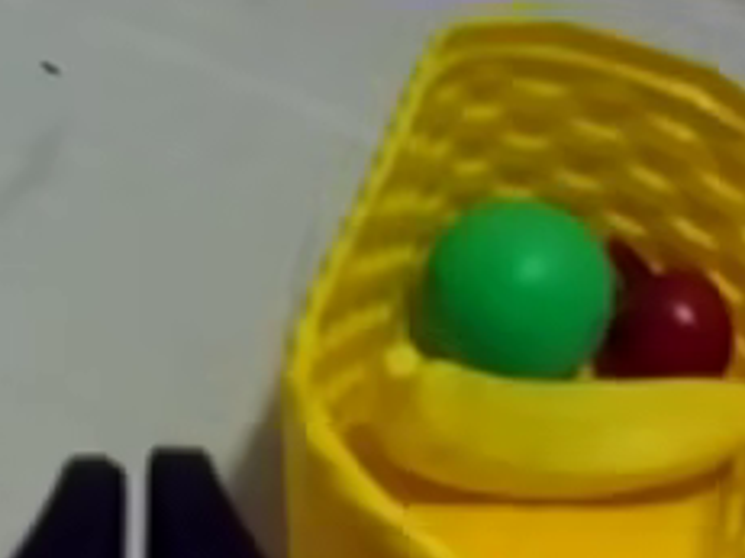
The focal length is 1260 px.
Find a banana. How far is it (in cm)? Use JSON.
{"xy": [569, 433], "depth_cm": 38.0}
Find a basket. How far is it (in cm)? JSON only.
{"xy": [585, 49], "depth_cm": 40.5}
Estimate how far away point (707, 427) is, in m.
0.379
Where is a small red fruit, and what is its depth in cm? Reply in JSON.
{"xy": [669, 324], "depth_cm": 41.2}
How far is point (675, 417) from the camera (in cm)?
38.2
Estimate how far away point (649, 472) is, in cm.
38.0
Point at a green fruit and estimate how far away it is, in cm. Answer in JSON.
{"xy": [507, 288], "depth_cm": 39.6}
